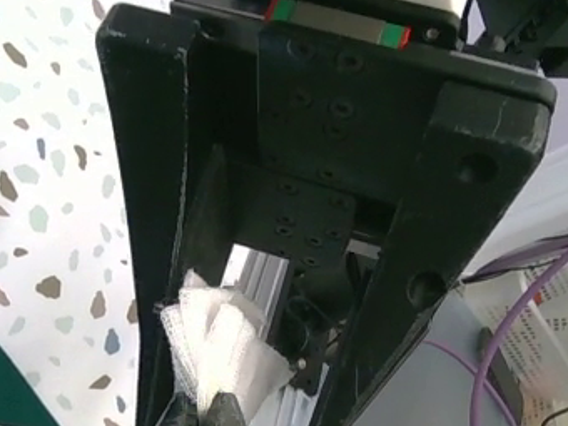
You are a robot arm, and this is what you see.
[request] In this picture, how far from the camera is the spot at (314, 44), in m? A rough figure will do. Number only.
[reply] 0.14
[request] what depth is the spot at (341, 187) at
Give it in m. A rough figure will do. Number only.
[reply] 0.17
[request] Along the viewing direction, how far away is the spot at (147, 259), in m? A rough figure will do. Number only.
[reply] 0.16
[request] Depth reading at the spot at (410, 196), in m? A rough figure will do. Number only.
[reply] 0.14
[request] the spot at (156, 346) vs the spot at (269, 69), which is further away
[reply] spot at (156, 346)
